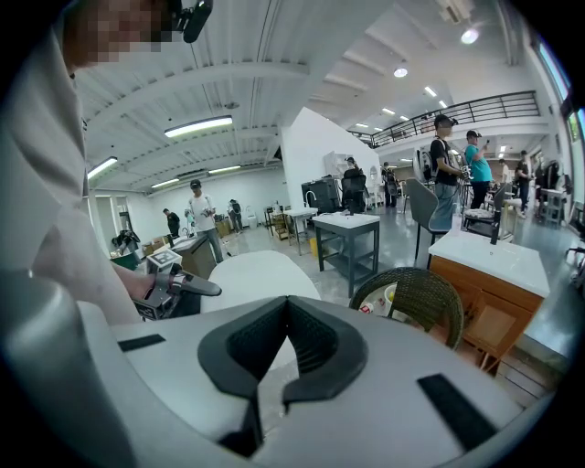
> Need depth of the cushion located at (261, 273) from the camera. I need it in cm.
38 centimeters.
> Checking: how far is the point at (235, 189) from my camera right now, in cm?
526 centimeters.
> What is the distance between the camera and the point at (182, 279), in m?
0.26 meters.
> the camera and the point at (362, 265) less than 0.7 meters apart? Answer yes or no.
No.
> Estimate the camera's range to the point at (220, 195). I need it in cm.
514 centimeters.
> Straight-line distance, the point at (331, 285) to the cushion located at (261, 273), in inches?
58 inches.
